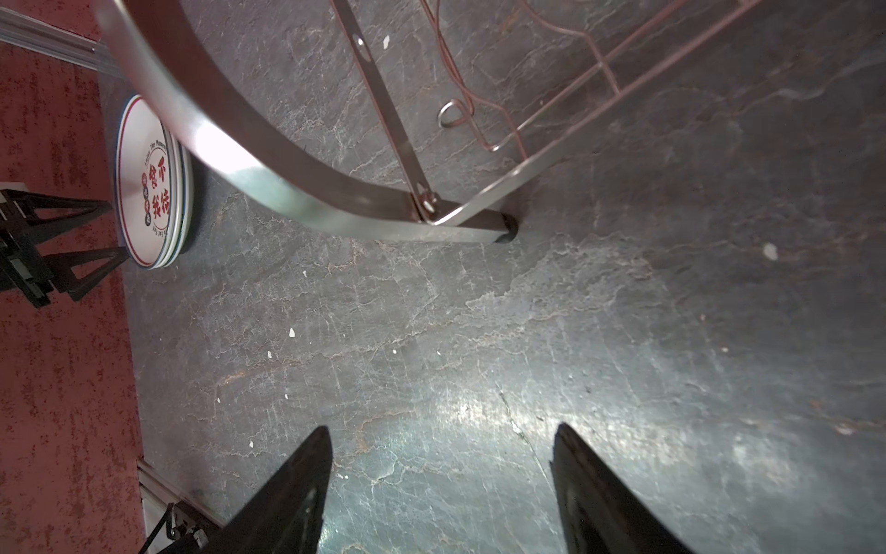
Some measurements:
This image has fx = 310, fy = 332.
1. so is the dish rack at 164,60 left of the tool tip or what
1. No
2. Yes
2. Yes
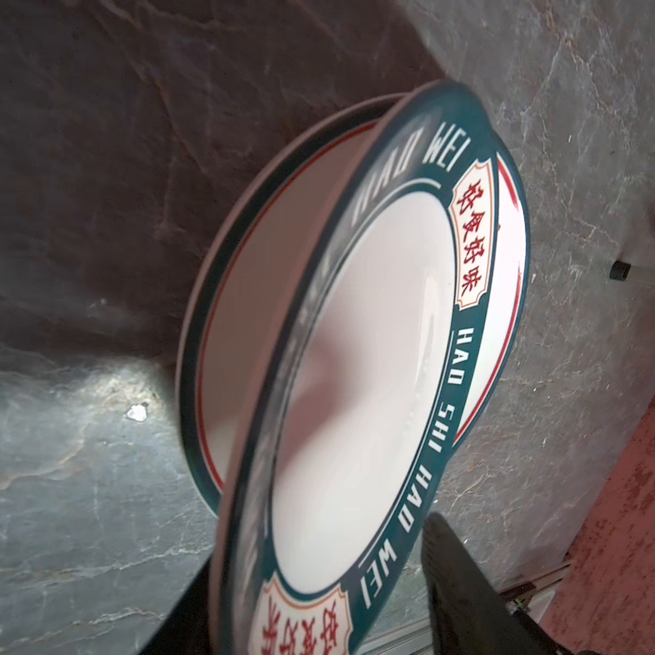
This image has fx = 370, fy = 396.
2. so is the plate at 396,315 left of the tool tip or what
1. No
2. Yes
1. No
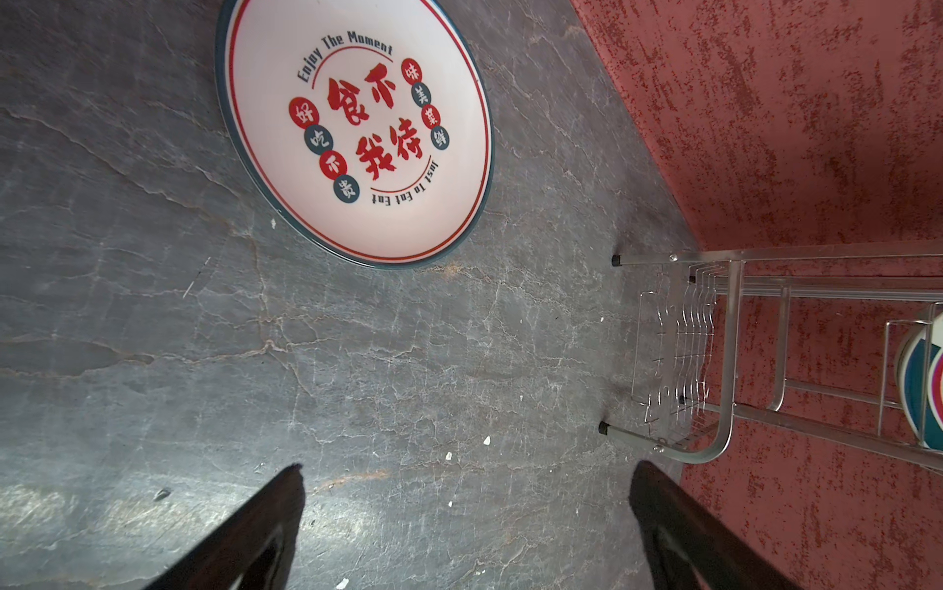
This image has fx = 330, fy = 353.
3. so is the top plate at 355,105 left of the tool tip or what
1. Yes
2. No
1. Yes
